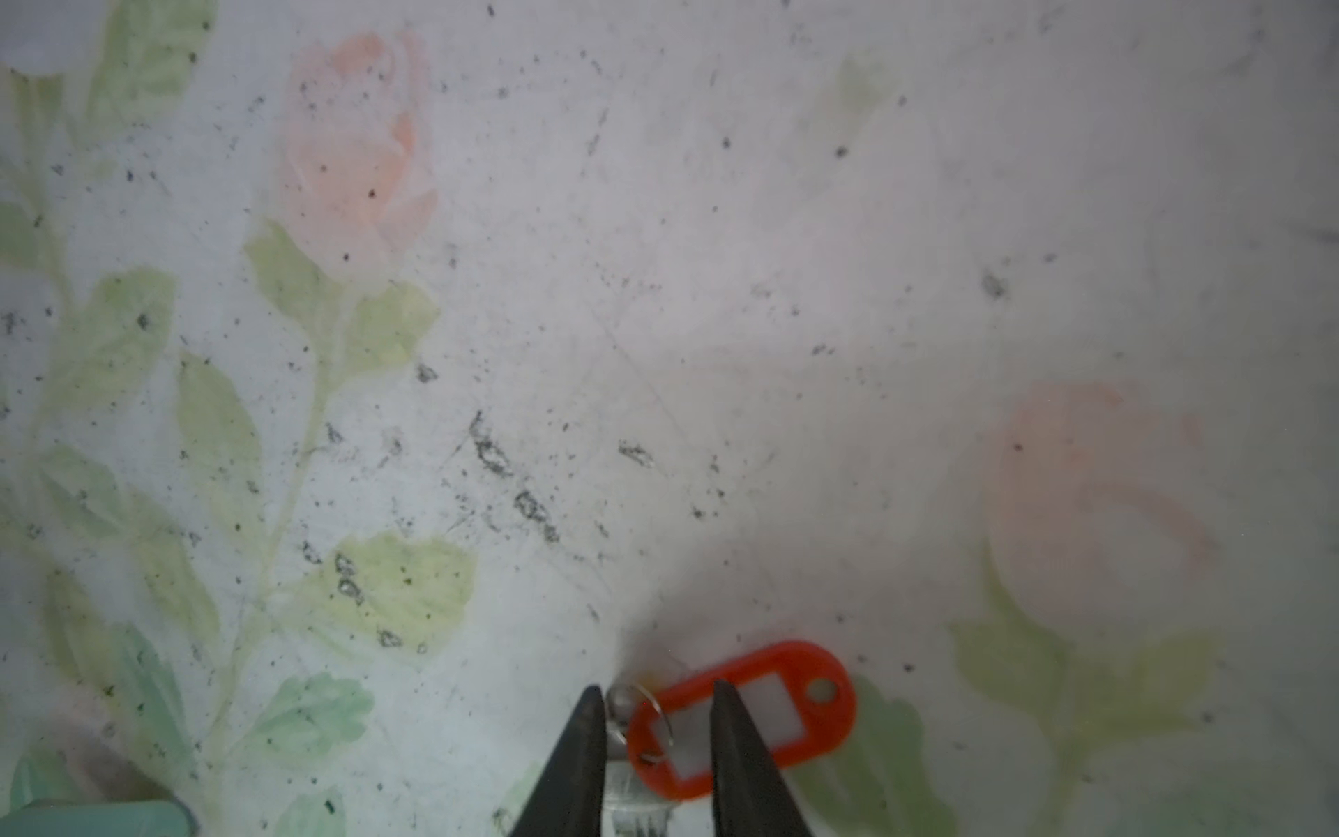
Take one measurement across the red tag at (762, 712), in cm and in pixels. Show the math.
True size: about 5.0 cm
Opposite edges: (631, 762), (849, 680)
Size in pixels = sqrt((849 - 631)^2 + (762 - 680)^2) = 233 px
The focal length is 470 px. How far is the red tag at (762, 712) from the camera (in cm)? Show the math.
Distance = focal length * true size / size in pixels = 470 * 5.0 / 233 = 10.1 cm
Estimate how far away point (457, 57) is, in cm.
9.6
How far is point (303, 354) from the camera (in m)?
0.112
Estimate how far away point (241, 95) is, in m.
0.108
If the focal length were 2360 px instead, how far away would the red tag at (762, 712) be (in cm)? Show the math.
Distance = focal length * true size / size in pixels = 2360 * 5.0 / 233 = 50.6 cm
